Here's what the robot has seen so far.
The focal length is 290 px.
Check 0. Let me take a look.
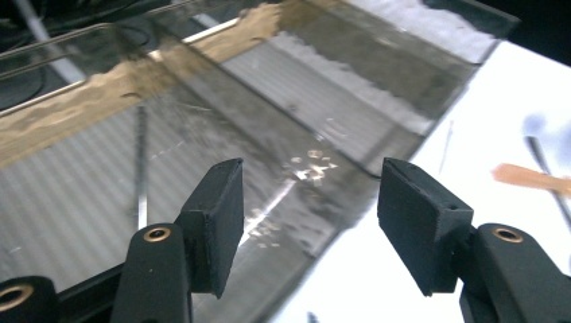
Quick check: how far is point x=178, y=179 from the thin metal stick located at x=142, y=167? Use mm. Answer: 35
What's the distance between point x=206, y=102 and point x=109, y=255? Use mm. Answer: 129
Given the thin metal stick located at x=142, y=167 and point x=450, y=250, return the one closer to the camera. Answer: point x=450, y=250
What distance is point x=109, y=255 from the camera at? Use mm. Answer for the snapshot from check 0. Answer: 207
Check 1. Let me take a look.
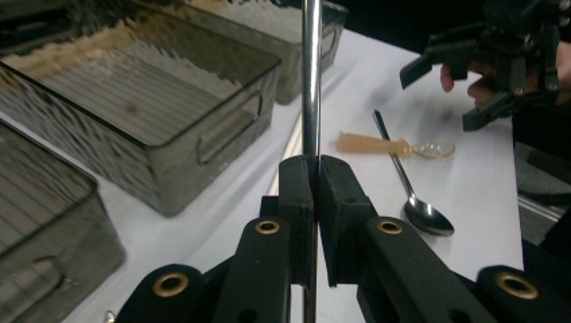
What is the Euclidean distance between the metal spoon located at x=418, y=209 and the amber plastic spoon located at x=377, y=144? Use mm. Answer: 79
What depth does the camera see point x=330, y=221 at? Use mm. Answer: 80
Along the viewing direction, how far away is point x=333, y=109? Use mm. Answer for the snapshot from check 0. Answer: 327
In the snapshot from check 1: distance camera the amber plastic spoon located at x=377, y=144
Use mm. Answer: 306
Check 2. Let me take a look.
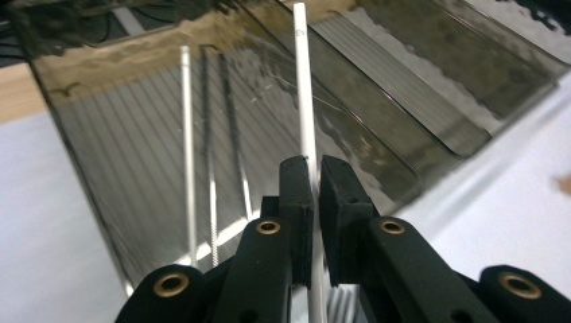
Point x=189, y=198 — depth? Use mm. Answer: 216
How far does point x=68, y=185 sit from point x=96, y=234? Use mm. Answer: 48
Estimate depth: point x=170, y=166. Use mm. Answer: 232
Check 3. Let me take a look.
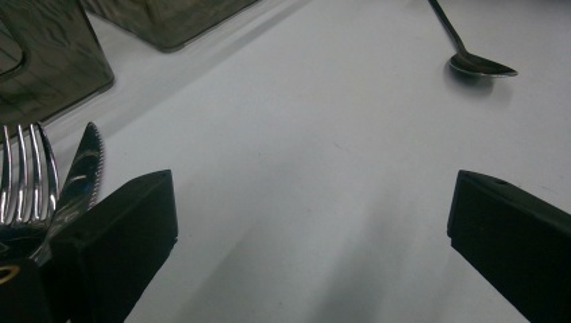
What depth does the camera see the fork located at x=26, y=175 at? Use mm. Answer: 135
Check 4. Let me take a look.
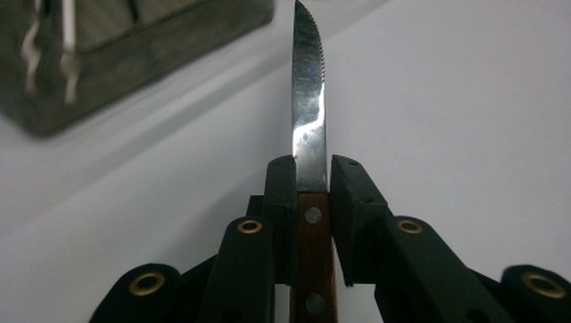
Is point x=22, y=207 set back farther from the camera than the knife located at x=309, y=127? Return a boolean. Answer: True
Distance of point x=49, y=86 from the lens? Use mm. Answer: 138
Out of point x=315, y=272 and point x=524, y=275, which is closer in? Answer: point x=524, y=275
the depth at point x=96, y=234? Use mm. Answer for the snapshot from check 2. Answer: 199
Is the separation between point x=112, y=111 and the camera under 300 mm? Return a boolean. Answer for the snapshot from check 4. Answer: True
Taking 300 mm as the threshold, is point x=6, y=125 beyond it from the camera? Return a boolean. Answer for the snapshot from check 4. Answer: False
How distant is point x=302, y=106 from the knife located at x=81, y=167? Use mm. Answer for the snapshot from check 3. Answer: 119
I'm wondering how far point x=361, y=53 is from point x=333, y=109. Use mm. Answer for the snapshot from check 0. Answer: 66
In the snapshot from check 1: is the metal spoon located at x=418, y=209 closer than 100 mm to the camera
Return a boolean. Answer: False
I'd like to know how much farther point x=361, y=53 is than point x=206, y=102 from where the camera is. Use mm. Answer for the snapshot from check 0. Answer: 103
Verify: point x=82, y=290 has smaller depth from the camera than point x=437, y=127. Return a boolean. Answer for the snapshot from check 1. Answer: True
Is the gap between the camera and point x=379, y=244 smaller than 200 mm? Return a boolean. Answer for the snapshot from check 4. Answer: True
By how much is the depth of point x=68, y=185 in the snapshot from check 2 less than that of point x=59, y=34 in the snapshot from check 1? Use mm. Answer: 111
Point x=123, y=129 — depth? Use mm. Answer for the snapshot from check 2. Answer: 245
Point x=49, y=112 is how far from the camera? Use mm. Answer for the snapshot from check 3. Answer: 153
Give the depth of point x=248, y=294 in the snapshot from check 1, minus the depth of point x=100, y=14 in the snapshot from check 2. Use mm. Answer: -187
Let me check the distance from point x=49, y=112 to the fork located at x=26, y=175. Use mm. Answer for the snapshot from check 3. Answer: 37
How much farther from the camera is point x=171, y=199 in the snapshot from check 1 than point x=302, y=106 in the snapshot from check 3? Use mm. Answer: 35
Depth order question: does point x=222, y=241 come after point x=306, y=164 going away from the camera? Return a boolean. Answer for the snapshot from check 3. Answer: False
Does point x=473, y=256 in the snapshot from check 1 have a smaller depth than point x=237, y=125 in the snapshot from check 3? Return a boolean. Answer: False
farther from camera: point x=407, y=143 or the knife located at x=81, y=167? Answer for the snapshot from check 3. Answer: point x=407, y=143
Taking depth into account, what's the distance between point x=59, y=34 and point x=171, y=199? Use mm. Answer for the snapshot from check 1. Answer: 269
